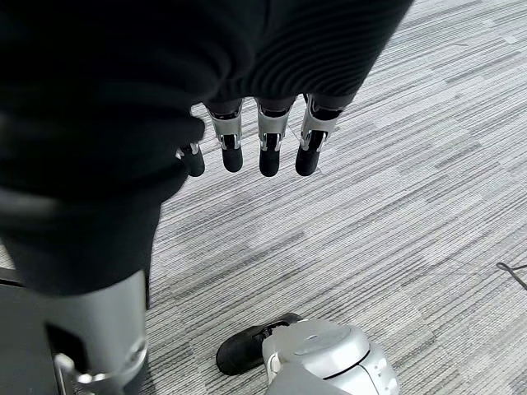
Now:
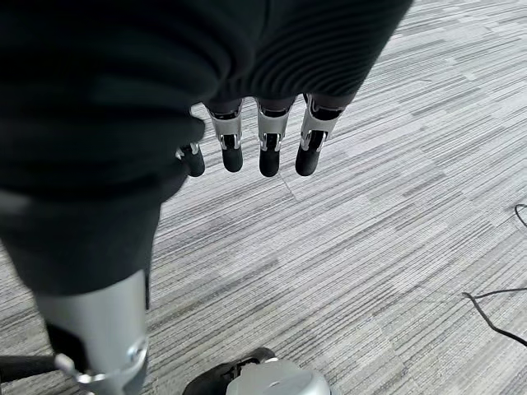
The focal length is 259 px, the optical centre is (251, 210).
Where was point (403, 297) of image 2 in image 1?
[434, 269]
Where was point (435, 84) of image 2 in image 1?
[471, 48]
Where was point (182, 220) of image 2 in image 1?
[210, 194]
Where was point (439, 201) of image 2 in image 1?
[474, 172]
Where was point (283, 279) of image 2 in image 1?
[310, 250]
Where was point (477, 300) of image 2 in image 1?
[512, 272]
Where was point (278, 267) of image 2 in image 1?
[305, 239]
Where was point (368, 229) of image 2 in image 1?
[397, 201]
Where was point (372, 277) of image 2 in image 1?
[401, 249]
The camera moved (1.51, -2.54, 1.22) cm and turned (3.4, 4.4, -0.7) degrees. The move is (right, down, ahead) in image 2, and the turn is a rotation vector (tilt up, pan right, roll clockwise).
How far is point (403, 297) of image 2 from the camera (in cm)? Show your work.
In image 1: (434, 269)
Lens distortion: small
With the camera's turn undone = (434, 269) rotated by (-3.4, -4.4, 0.7) degrees = (407, 284)
Shift in y = 284 - 297 = -13 px
Pixels from centre = 284 - 210 = 74 px
Depth = (focal length * move down - pixels from centre * move ahead) / shift = (259 * (-2.54) - 74 * 1.22) / (-13) = (-657.86 - 90.28) / (-13) = -748.14 / (-13) = 57.5 cm
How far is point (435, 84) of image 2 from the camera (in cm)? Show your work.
In image 1: (471, 48)
Lens distortion: small
With the camera's turn undone = (471, 48) rotated by (-3.4, -4.4, 0.7) degrees = (434, 79)
Shift in y = 79 - 84 = -5 px, too small to triangulate
Depth: about 90.6 cm
